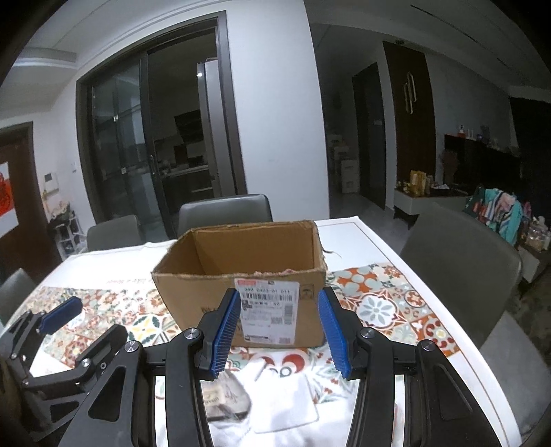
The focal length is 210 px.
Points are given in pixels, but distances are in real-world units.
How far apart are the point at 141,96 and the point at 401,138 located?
265.5 cm

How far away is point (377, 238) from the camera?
1.850 ft

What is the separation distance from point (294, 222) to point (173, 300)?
0.224 meters

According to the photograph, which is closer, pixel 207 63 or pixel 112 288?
pixel 112 288

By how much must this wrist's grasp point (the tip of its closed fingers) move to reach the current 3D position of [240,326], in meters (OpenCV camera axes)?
(-0.054, 0.088, 0.144)

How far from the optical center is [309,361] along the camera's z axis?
0.268 metres

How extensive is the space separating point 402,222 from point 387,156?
86.2 centimetres

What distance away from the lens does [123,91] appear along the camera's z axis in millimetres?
1117

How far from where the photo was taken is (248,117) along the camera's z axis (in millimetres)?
1254

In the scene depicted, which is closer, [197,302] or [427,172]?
[197,302]

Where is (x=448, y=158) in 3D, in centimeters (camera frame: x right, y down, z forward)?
(206.8, -95.4, 183.6)

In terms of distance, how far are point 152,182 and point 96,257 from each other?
993mm

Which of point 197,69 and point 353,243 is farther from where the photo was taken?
point 197,69

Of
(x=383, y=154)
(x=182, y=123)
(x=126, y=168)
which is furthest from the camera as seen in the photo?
(x=182, y=123)

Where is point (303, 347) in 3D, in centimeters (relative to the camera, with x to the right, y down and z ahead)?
(3.8, 16.7, 28.8)

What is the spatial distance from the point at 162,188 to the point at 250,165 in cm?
77.6

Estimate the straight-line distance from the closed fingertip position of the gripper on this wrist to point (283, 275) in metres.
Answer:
0.096

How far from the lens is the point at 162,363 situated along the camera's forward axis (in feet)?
0.203

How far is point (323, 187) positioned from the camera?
149.0cm

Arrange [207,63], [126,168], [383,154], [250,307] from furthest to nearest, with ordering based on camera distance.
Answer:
[383,154]
[126,168]
[207,63]
[250,307]

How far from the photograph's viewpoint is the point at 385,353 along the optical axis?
6.3 centimetres

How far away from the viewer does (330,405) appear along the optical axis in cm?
19.9

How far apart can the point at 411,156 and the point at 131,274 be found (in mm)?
2779

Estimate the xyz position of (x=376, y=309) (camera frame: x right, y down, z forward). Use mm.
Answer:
(177, 131, 339)

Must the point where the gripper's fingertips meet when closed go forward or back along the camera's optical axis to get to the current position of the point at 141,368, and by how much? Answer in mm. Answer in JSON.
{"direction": "back", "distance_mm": 74}

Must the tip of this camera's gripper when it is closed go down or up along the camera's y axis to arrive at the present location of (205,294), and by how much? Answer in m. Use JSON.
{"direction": "down", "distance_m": 0.035}

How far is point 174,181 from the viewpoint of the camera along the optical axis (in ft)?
10.608
